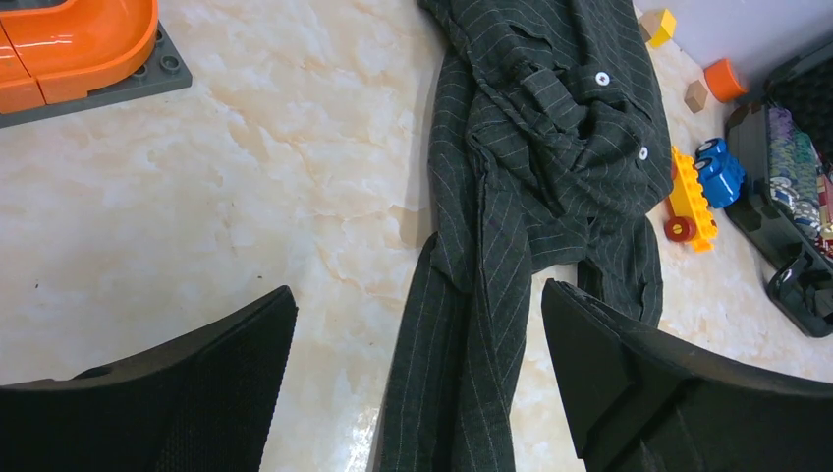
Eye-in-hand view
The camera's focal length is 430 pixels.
Operator: Along the tool's pointing axis, how far past the tip is the garment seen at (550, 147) (millimeters)? Format: JSON
Robot: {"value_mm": 143}
Operator: Which way must you shift to be aligned with the garment: left or right? Format: JSON
Robot: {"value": "right"}
